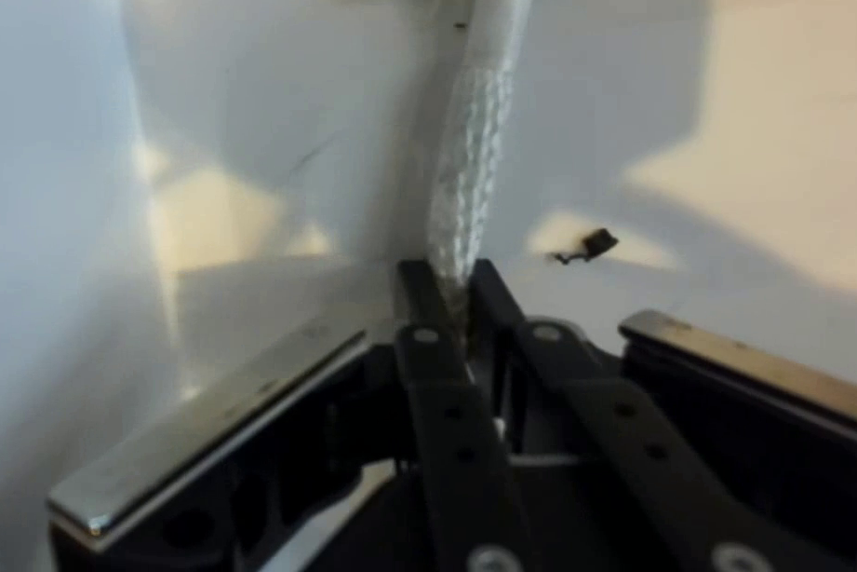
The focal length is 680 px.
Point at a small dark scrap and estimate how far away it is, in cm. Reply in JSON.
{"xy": [599, 243], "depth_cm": 17.2}
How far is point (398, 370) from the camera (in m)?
0.120
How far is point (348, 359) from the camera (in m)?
0.122
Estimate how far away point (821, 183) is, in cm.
17.3
